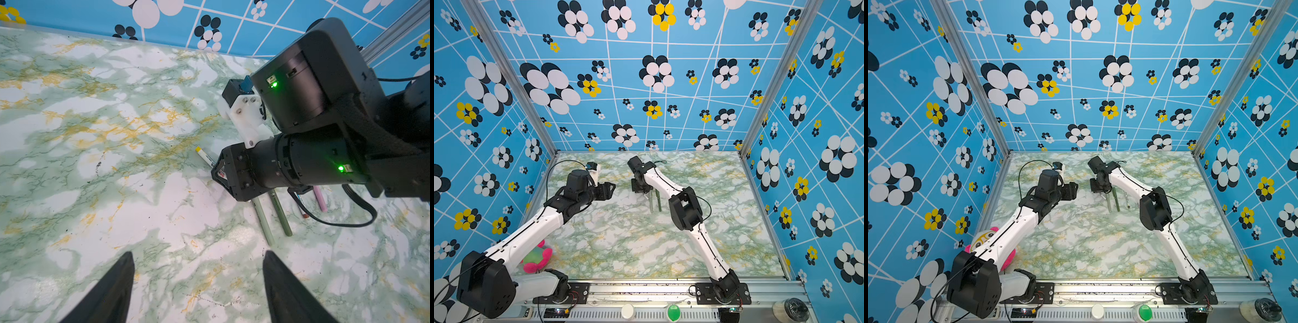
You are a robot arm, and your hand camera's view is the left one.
the brown-marked pen at (305,214) horizontal offset from tool tip ... 8.0 in right
axial distance tip to the pale green pen at (264,223) ... 6.6 in
claw tip to the darker green pen at (281,214) distance ... 11.1 in
